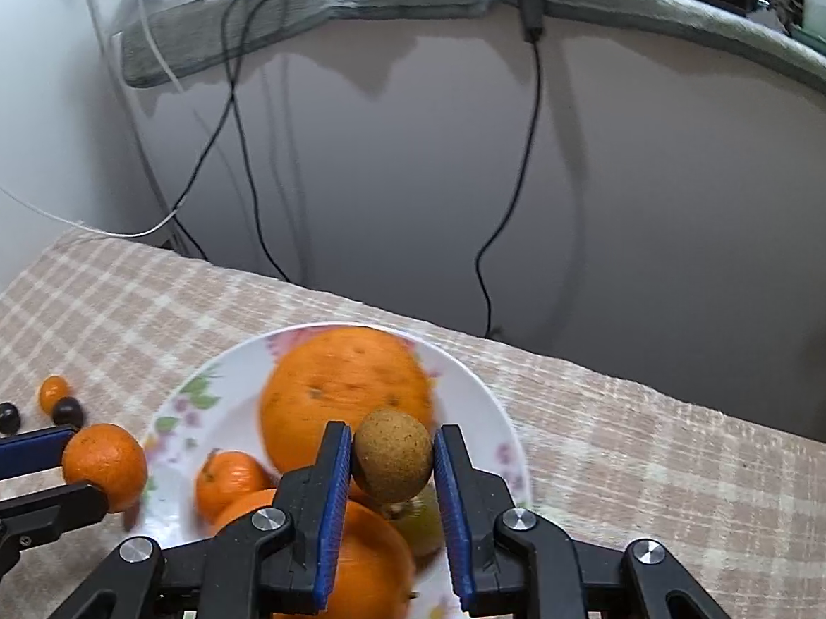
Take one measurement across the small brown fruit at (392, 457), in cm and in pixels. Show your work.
Real size ≈ 2.7 cm
Edge pixels: (392, 409), (392, 503)
Size in pixels = 503 − 409 = 94 px
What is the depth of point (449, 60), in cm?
26.8
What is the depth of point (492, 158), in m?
0.31
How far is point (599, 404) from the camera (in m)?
0.21
